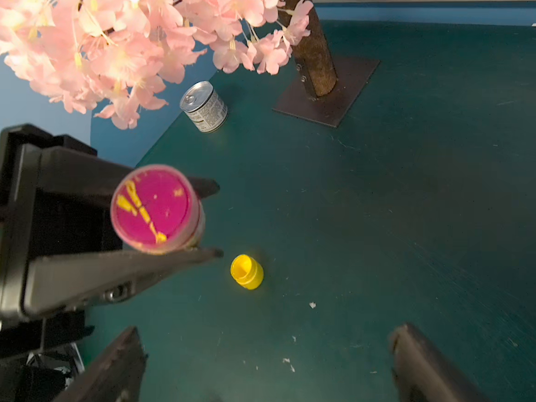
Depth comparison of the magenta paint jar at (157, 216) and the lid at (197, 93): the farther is the lid.
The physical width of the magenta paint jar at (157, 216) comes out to 3.7 cm.
